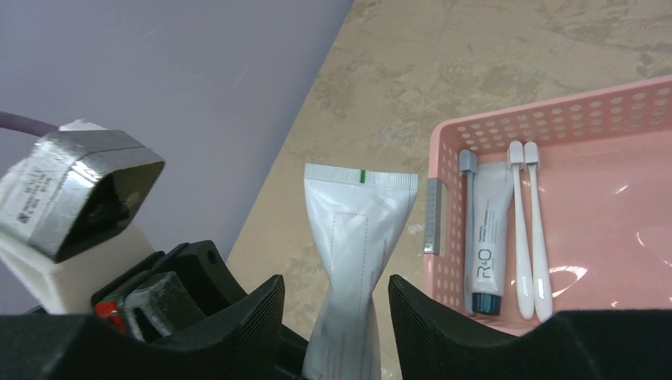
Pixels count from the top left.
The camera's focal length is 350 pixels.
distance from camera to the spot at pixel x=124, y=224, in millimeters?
150

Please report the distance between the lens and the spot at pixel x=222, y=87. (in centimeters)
56.4

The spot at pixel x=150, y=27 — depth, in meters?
0.468

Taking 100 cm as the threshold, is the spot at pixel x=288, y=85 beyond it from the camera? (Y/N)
N

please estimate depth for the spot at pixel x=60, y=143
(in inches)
4.4

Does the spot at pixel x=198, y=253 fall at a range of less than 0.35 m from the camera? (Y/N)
Y

